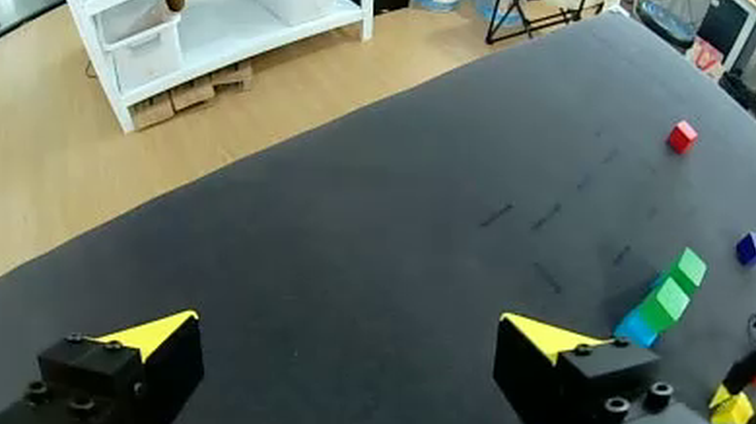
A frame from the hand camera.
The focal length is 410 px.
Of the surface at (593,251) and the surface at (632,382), the surface at (593,251) is lower.
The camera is 30.8 cm above the work surface.
